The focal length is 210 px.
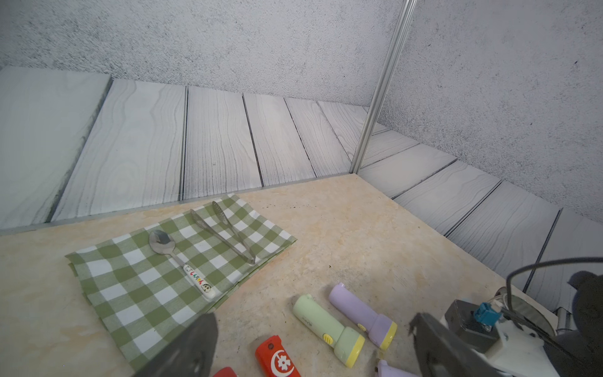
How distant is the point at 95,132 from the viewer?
1.227 ft

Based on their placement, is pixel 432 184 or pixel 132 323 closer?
pixel 132 323

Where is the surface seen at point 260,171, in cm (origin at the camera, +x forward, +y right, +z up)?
(63.1, -14.5, 8.0)

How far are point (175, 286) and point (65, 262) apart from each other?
17.5 cm

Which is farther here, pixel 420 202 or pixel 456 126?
pixel 420 202

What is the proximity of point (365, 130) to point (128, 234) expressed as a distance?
78.1 centimetres

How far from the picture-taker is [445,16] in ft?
2.02

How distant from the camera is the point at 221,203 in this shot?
504 mm

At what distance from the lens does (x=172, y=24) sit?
0.38 meters

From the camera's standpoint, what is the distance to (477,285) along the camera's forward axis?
526 mm

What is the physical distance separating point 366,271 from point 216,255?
0.32m

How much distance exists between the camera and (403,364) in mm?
342

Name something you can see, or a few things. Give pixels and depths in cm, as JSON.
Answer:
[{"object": "spoon", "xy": [162, 243], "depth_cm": 38.5}]

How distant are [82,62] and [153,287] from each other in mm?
354

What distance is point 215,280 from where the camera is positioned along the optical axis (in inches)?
14.32

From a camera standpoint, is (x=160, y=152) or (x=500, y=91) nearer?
(x=160, y=152)

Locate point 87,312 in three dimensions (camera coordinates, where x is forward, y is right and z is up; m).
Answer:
(0.288, -0.306, -0.144)

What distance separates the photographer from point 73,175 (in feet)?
1.23
